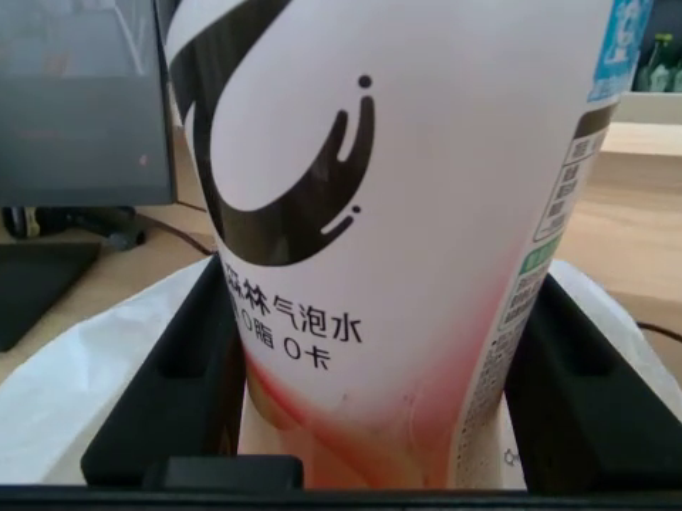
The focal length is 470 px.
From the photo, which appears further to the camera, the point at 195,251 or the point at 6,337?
the point at 195,251

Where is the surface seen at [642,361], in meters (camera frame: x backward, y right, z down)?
(-0.205, 0.133, 0.047)

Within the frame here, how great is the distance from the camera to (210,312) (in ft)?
0.312

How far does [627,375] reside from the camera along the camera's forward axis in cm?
7.9

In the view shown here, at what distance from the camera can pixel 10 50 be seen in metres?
0.354

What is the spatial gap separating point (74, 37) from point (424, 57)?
392 millimetres

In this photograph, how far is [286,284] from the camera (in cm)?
7.1

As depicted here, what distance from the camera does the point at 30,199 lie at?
376 mm

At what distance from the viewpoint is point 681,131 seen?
26.4 centimetres

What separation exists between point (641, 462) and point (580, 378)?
1.6 cm

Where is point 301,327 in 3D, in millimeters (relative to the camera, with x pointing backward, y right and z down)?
(-75, -6, 12)

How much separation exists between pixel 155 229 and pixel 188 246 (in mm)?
60

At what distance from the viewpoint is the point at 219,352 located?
85mm

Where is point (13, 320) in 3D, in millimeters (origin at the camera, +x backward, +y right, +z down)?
(-391, -280, 55)

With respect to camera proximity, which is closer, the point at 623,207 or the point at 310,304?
the point at 310,304

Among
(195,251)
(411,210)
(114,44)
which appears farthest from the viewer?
(195,251)

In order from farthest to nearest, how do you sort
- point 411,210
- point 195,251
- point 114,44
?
1. point 195,251
2. point 114,44
3. point 411,210

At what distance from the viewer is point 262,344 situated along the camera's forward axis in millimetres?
82

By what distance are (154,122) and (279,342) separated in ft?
1.078

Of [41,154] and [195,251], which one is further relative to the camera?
[195,251]

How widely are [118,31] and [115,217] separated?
0.850 ft

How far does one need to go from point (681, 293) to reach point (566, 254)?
100mm

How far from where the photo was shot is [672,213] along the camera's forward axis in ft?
1.235
